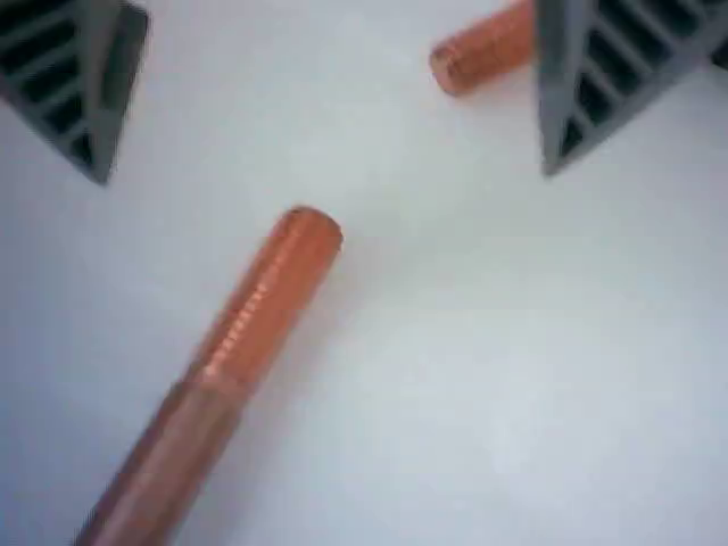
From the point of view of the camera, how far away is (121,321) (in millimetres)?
164

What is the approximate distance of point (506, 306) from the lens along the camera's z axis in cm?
15.9

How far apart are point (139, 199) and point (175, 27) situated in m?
0.047

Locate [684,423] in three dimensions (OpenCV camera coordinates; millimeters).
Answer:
(111, 52, 172)

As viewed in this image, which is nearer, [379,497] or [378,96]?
[378,96]

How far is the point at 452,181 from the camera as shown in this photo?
5.68 inches

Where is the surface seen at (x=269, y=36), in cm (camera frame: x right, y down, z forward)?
(-2.1, -5.8, 13.1)

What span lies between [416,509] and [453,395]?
53mm

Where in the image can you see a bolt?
(245,331)

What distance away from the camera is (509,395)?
0.171 meters

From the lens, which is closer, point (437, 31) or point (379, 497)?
point (437, 31)

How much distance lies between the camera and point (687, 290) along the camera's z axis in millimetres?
155

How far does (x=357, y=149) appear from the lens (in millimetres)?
141

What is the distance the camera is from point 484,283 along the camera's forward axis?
15.6 centimetres

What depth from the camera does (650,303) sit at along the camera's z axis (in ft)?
0.513

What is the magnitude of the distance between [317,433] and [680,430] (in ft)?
0.401

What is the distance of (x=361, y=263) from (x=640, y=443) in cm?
11.5
